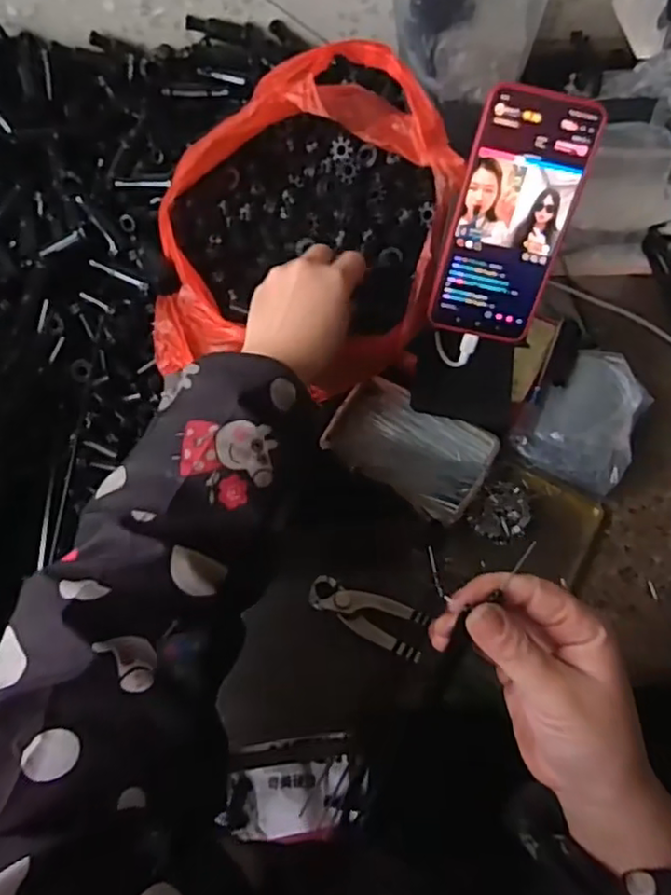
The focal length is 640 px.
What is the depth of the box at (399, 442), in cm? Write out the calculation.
Edge pixels: (339, 406), (480, 488)
Real size across the view ≈ 13.5 cm
Apparent size = √((480 - 339)² + (488 - 406)²) = 163 px
Distance = focal length · real size / apparent size = 640 · 13.5 / 163 = 53.0 cm
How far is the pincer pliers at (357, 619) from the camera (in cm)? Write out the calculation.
Edge pixels: (308, 594), (421, 651)
Real size across the view ≈ 9.4 cm
Apparent size = √((421 - 308)² + (651 - 594)²) = 127 px
Distance = focal length · real size / apparent size = 640 · 9.4 / 127 = 47.4 cm
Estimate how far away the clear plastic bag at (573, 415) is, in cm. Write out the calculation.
Edge pixels: (619, 353), (555, 478)
Real size across the view ≈ 11.9 cm
Apparent size = √((619 - 555)² + (478 - 353)²) = 140 px
Distance = focal length · real size / apparent size = 640 · 11.9 / 140 = 54.4 cm
